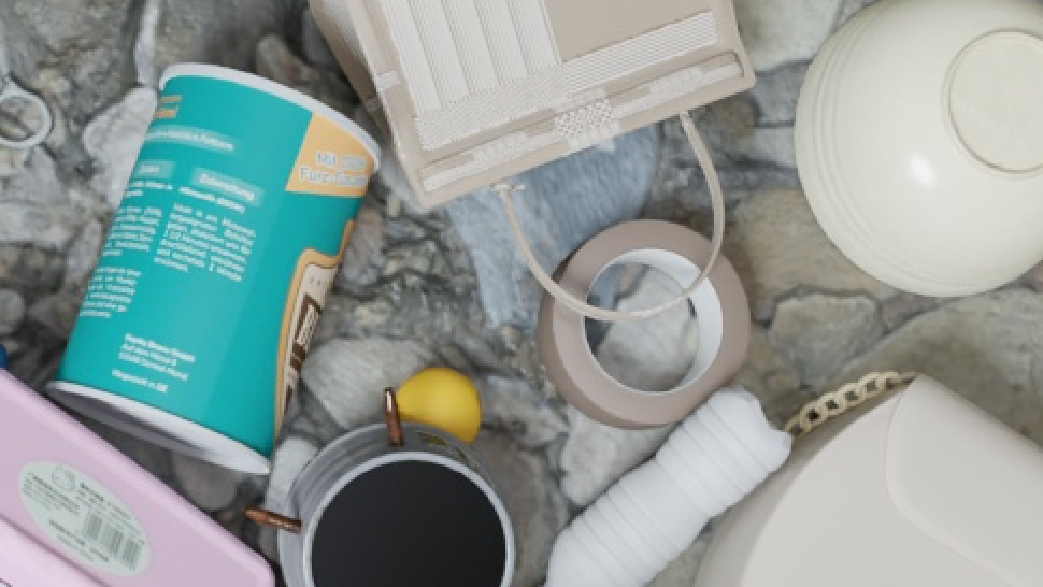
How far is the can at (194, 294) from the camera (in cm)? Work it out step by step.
Edges: (282, 84), (153, 441)
Physical size ≈ 16.1 cm
Size in the image = √((282 − 153)² + (441 − 84)²) = 380 px
Focal length ≈ 1970 px
Depth = focal length × physical size ÷ size in the image = 1970 × 16.1 ÷ 380 = 83.5 cm
